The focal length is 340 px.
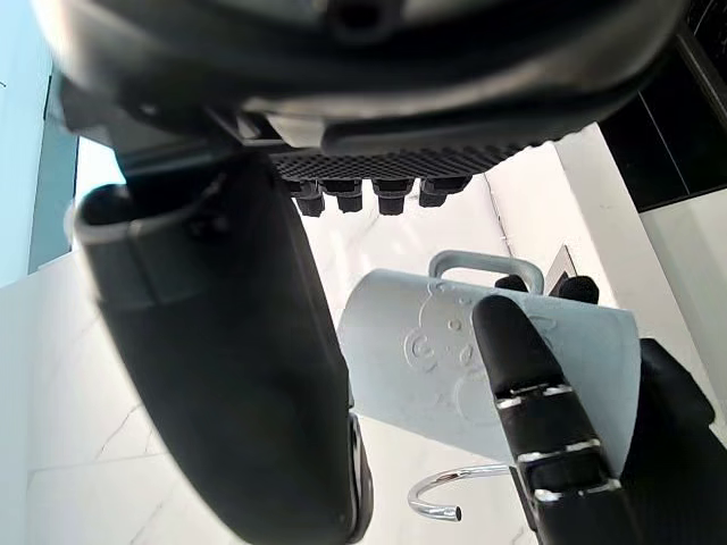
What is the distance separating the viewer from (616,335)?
0.391ft

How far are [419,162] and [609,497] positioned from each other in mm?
85

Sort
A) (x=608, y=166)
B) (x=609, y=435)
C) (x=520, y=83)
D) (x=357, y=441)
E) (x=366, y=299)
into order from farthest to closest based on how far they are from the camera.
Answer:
1. (x=608, y=166)
2. (x=366, y=299)
3. (x=609, y=435)
4. (x=357, y=441)
5. (x=520, y=83)

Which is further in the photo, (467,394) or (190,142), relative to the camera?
(467,394)

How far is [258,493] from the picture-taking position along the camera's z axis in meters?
0.06

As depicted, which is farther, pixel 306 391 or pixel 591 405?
pixel 591 405

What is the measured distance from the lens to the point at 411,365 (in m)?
0.12

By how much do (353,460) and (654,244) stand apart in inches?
13.47

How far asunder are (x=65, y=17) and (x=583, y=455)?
123mm

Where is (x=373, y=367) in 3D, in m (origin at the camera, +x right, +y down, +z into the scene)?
(0.000, 0.033, 0.129)

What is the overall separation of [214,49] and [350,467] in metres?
0.08

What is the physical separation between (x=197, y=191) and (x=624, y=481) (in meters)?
0.14

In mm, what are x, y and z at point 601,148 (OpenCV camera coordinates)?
(202, -116, 302)

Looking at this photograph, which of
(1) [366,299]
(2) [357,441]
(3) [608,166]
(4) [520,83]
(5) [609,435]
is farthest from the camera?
(3) [608,166]

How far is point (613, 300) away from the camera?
10.80 inches

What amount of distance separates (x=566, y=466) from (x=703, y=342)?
28.3 centimetres

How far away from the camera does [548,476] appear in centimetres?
8.4

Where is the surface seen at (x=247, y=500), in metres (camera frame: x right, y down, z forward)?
(-0.023, 0.041, 0.064)

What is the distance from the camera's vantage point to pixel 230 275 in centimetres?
5.3

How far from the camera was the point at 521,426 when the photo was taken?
90 mm

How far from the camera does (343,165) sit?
0.261 ft

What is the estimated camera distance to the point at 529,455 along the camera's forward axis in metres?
0.09

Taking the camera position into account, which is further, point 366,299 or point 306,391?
point 366,299
